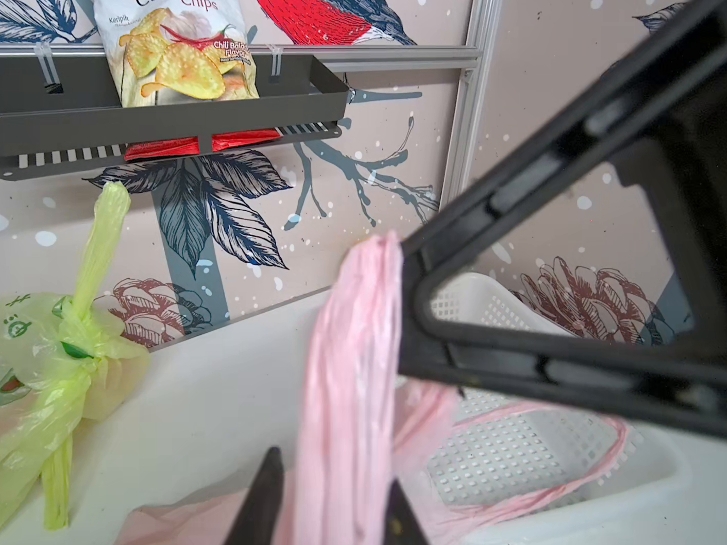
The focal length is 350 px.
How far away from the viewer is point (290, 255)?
719mm

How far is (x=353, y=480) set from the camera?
77 mm

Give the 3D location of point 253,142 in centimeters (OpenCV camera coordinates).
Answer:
(-13.8, -15.0, 41.1)

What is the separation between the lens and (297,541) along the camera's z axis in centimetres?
7.4

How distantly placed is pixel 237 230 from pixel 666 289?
727mm

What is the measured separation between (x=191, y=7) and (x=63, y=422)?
1.428 feet

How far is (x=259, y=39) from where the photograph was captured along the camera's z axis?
516 mm

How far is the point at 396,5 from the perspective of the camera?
62.9 centimetres

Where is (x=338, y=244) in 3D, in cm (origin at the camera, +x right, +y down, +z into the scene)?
(-6.3, -5.9, 78.6)

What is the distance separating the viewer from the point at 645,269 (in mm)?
645

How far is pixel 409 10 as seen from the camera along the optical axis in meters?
0.647

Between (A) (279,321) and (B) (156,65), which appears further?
(A) (279,321)

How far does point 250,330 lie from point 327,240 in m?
0.254

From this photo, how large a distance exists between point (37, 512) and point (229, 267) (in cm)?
40.6

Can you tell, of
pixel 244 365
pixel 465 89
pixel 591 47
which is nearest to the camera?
pixel 244 365

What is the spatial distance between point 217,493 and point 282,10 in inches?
25.06

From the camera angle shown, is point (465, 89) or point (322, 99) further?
point (465, 89)

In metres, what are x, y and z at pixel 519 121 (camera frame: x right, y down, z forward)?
(0.303, -0.283, 0.734)

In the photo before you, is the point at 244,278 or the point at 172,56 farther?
the point at 244,278

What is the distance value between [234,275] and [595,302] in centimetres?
68.9

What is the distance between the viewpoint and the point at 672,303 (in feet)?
2.070

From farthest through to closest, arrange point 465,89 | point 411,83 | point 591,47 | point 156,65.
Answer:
point 465,89
point 411,83
point 591,47
point 156,65

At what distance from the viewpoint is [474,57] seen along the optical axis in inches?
28.59
